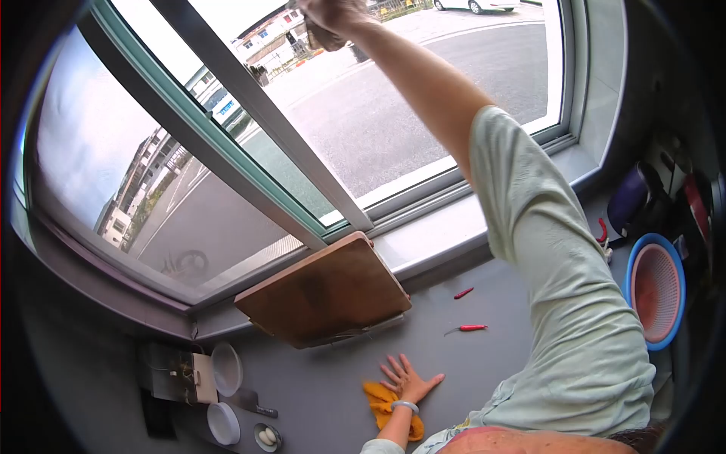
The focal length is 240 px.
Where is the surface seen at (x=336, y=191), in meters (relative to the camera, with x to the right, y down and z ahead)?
(-0.075, -0.088, 0.514)

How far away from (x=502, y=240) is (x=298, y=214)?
0.473 meters

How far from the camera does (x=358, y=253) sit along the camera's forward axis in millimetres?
463

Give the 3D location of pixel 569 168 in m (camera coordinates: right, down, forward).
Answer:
(0.683, -0.217, 0.563)

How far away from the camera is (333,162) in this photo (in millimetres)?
2534

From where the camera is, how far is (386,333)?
2.065 feet

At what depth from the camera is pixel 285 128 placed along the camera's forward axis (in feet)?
1.194

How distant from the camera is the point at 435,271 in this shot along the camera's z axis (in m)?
0.666

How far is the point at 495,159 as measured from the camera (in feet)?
0.542

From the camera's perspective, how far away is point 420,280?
2.309 ft

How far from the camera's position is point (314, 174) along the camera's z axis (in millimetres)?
465

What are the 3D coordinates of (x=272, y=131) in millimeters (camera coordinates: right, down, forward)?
(-173, -179, 365)

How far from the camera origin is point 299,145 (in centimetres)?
40.1
